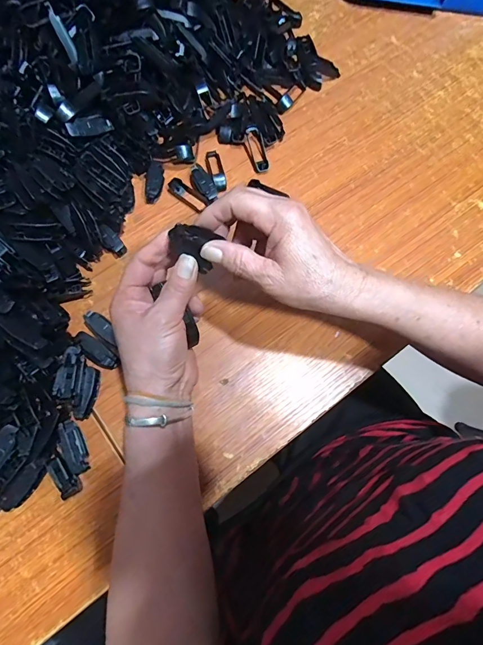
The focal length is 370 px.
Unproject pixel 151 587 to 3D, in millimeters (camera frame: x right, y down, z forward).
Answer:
(-62, 184, 257)

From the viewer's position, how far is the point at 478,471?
0.765ft

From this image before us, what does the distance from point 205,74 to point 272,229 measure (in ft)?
0.98

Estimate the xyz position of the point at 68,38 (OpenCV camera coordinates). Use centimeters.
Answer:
(-16.8, -27.7, 36.0)

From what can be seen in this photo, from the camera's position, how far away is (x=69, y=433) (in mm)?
347

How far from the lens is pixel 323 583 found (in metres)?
0.23

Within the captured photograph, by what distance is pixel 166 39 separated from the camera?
15.78 inches

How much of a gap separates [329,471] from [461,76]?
1.739 feet

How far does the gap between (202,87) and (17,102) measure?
0.661 feet

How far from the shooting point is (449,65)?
494 millimetres

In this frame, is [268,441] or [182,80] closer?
[268,441]

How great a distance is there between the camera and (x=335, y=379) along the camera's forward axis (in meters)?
0.39

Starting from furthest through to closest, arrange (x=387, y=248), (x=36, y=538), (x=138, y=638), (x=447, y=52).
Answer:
(x=447, y=52) → (x=387, y=248) → (x=36, y=538) → (x=138, y=638)

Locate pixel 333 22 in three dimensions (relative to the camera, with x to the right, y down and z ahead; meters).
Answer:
(0.128, -0.416, 0.513)

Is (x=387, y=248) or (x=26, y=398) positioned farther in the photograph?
(x=387, y=248)

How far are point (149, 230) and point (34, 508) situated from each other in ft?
0.99

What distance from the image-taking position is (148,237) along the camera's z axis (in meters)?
0.42

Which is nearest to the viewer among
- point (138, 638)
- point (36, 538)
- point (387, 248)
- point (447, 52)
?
point (138, 638)

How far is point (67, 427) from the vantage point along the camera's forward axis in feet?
1.15

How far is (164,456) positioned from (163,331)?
9.5cm

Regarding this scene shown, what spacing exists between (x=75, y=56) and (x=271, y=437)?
42.5 centimetres

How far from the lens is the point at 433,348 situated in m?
0.31

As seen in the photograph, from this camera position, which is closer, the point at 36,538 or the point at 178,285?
the point at 178,285
